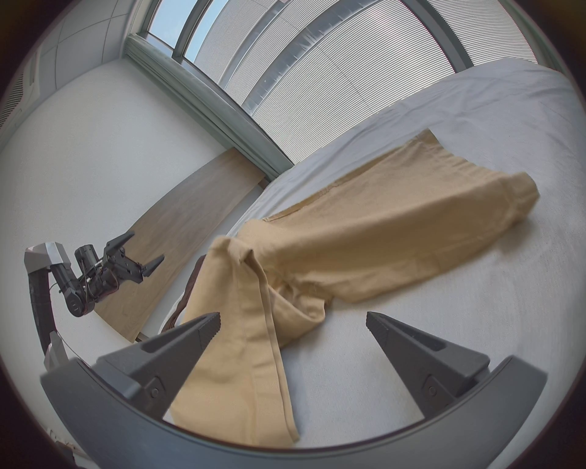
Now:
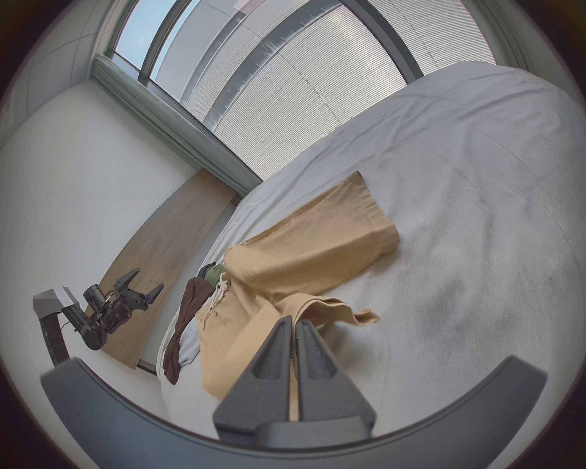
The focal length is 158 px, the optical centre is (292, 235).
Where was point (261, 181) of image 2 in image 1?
[293, 165]
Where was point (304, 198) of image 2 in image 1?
[350, 167]
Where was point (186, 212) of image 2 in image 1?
[210, 189]
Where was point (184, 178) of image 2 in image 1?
[212, 154]
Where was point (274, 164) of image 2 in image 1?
[308, 150]
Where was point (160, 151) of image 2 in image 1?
[191, 127]
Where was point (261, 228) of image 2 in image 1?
[290, 204]
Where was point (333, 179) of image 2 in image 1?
[390, 145]
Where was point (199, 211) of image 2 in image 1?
[225, 189]
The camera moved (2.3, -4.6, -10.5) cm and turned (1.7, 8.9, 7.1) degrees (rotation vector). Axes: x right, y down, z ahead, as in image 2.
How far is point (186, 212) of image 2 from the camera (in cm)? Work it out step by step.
Match in image 1: (210, 189)
Lens distortion: too large to triangulate
Depth ≈ 103.0 cm
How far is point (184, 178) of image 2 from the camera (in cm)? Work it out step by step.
Match in image 1: (212, 154)
Lens distortion: too large to triangulate
Depth ≈ 113.8 cm
